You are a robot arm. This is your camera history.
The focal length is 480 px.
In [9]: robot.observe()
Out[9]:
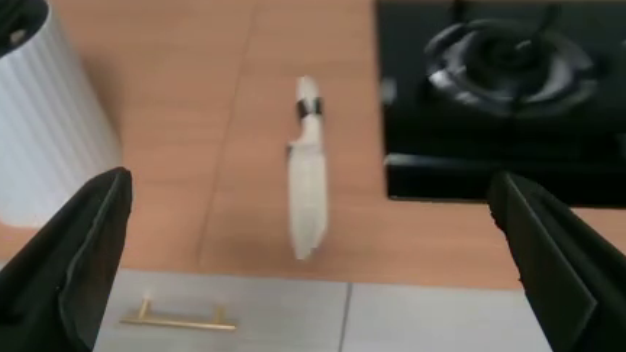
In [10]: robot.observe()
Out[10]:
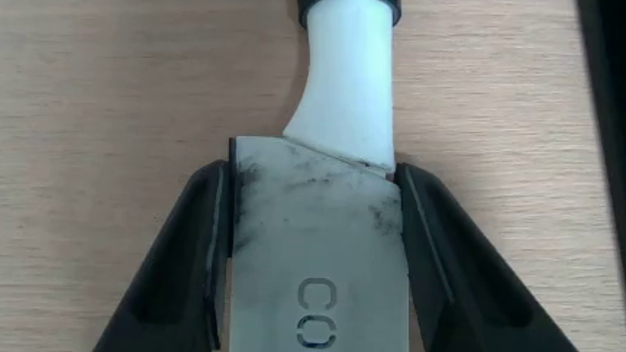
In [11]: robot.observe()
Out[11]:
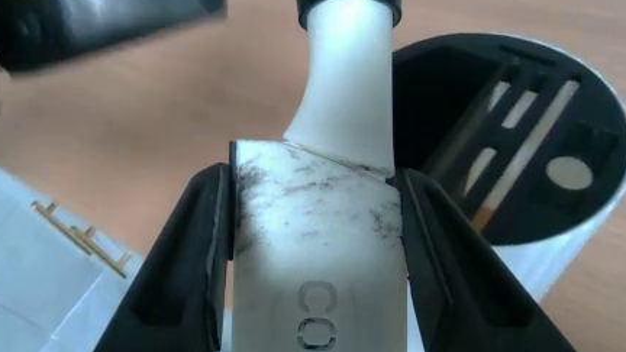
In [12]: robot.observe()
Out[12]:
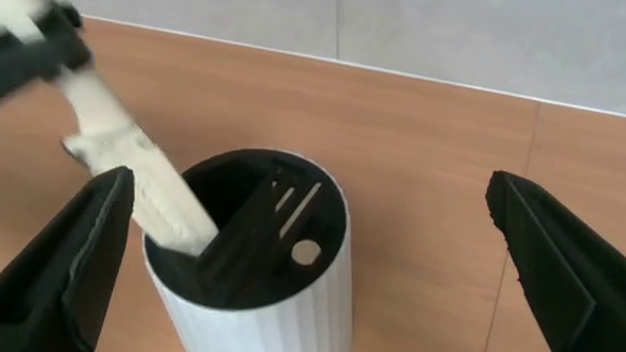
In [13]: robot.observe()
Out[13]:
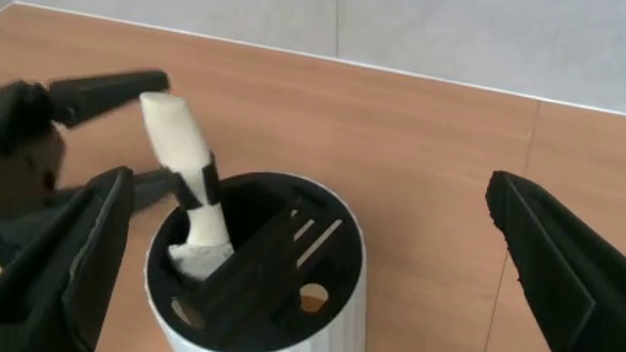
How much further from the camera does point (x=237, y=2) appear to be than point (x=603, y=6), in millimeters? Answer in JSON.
{"estimate_mm": 204}
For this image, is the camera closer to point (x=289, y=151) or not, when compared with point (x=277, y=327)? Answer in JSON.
{"estimate": false}
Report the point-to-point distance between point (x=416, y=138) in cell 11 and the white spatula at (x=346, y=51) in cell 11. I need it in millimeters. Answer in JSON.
{"estimate_mm": 149}
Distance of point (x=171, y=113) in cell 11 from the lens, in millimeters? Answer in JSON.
{"estimate_mm": 584}
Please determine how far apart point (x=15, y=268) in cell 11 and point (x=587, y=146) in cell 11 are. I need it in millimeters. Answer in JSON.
{"estimate_mm": 1213}
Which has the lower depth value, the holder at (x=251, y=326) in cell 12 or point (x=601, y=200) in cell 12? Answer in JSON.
{"estimate": "holder at (x=251, y=326) in cell 12"}
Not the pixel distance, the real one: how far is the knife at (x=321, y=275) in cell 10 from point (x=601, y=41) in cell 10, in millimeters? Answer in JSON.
{"estimate_mm": 103}
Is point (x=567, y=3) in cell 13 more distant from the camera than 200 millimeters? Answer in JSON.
{"estimate": true}
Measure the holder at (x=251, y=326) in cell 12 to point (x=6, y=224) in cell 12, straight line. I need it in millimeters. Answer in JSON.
{"estimate_mm": 498}
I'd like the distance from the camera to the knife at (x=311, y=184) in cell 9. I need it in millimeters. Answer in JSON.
{"estimate_mm": 486}
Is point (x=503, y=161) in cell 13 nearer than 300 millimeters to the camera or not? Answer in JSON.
{"estimate": false}
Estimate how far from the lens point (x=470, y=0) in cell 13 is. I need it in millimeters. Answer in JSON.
{"estimate_mm": 651}
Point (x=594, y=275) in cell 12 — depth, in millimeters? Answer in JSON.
{"estimate_mm": 87}
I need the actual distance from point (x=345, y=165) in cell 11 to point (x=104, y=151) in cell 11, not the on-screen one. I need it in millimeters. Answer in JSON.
{"estimate_mm": 516}
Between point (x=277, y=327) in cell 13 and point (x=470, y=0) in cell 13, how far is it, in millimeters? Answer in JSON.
{"estimate_mm": 545}
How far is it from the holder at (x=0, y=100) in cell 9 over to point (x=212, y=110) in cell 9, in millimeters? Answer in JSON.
{"estimate_mm": 242}
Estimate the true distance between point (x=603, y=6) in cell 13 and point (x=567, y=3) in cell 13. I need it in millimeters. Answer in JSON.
{"estimate_mm": 39}
